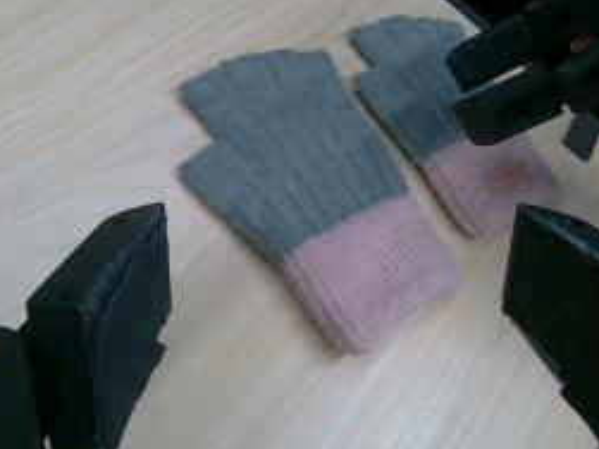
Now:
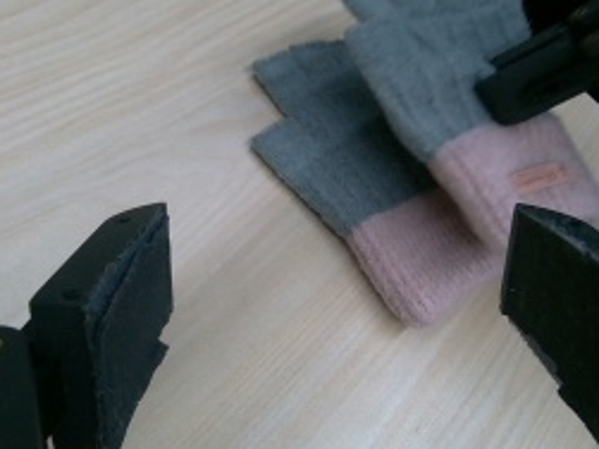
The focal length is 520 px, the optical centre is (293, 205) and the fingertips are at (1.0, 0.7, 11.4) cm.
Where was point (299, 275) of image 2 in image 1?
[232, 308]
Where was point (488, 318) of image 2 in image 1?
[430, 339]
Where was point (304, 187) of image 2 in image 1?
[234, 215]
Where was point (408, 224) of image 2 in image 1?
[345, 246]
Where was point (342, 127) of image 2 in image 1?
[276, 147]
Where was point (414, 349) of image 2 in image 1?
[351, 378]
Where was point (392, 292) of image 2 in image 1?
[327, 321]
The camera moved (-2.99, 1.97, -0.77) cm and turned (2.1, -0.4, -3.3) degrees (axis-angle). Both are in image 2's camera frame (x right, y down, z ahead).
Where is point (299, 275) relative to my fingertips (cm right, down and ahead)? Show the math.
Same point in image 1: (232, 308)
Lens distortion: small
With the camera's turn undone = (232, 308) rotated by (-2.1, 0.4, 3.3) degrees = (229, 324)
Parallax in x = 229 - 299 = -70 px
Pixels from centre = 229 - 293 = -64 px
Depth = (focal length * move right - pixels from centre * move ahead) / parallax = (520 * (-2.99) - (-64) * (-0.77)) / (-70) = (-1554.8 - 49.28) / (-70) = -1604.08 / (-70) = 22.9 cm
Right of the camera = (x - centre x) * depth / focal length = (299 - 293) * 22.9 / 520 = 0.3 cm
Down from the camera = (y - centre y) * depth / focal length = (275 - 205) * 22.9 / 520 = 3.1 cm
From the fingertips = (right, down, depth) - fingertips = (0.3, 3.1, 22.9) - (1.0, 0.7, 11.4) = (-0.7, 2.4, 11.5) cm
Would closing now pinch that exact spot? no
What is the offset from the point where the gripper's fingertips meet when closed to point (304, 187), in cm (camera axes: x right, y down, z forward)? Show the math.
Same point in image 1: (234, 215)
Lens distortion: small
With the camera's turn undone = (234, 215) rotated by (-2.1, 0.4, 3.3) degrees = (237, 231)
Parallax in x = 237 - 304 = -67 px
Pixels from centre = 237 - 293 = -56 px
Depth = (focal length * move right - pixels from centre * move ahead) / parallax = (520 * (-2.99) - (-56) * (-0.77)) / (-67) = (-1554.8 - 43.12) / (-67) = -1597.92 / (-67) = 23.8 cm
Right of the camera = (x - centre x) * depth / focal length = (304 - 293) * 23.8 / 520 = 0.5 cm
Down from the camera = (y - centre y) * depth / focal length = (187 - 205) * 23.8 / 520 = -0.8 cm
From the fingertips = (right, down, depth) - fingertips = (0.5, -0.8, 23.8) - (1.0, 0.7, 11.4) = (-0.5, -1.5, 12.4) cm
Would closing now pinch that exact spot? no
